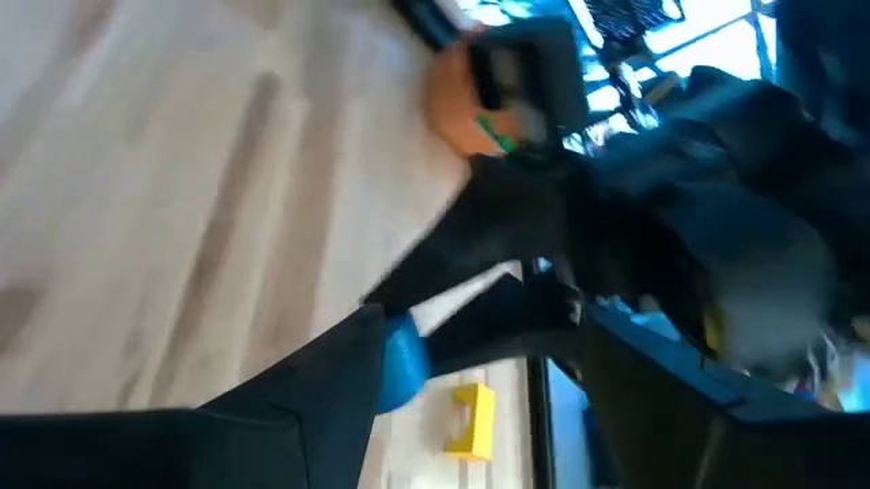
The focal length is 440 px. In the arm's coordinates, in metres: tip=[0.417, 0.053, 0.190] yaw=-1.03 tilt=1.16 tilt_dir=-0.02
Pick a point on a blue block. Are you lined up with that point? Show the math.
Blue block: pixel (404, 366)
Going straight down, the gripper lands at: (154, 409)
Gap right in the image ≈ 0.025 m
Gap up in the image ≈ 0.003 m
Image right, in the arm's axes = (cos(yaw), sin(yaw)) = (cos(-1.03), sin(-1.03)) = (0.515, -0.857)
Image up, in the arm's axes = (-sin(yaw), cos(yaw)) = (0.857, 0.515)
Move = gap right × image right + gap up × image up = 0.025 × (0.515, -0.857) + 0.003 × (0.857, 0.515) = (0.015, -0.020) m
Target = tip + move = (0.417, 0.053) + (0.015, -0.020) = (0.432, 0.033) m
Distance to move = √(0.015² + (-0.020)²) = 0.025 m
Lined up (within 0.02 m)? 0.025 ≥ 0.02, so no
